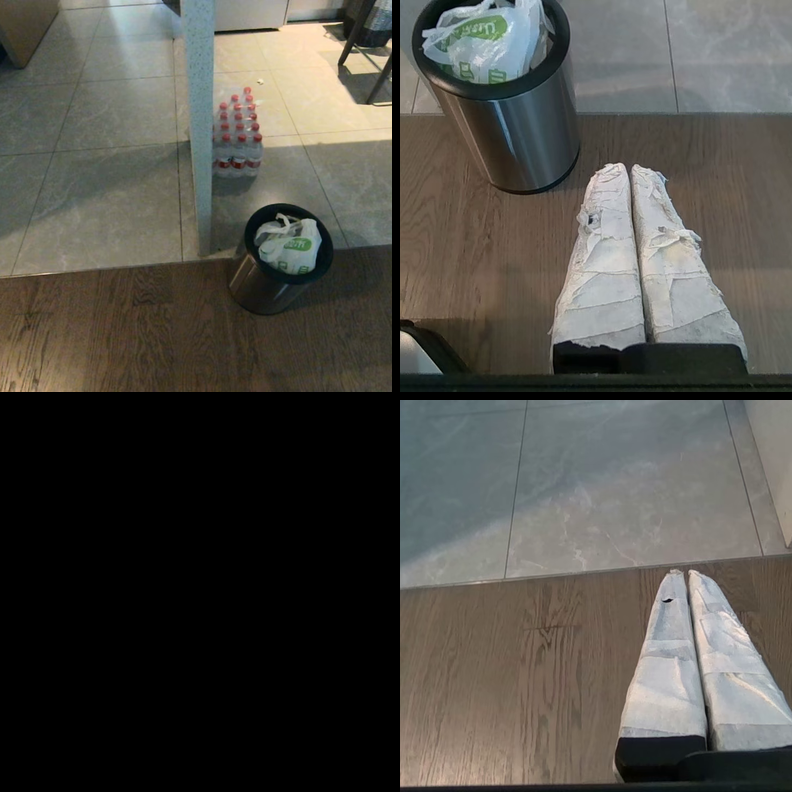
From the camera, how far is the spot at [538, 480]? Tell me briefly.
The depth of the spot at [538, 480] is 999mm.

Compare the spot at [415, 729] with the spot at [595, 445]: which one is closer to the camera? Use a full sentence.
Between the spot at [415, 729] and the spot at [595, 445], the one closer to the camera is the spot at [415, 729].

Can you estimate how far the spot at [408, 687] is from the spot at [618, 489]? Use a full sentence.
A string stretched from the spot at [618, 489] to the spot at [408, 687] would measure 656mm.

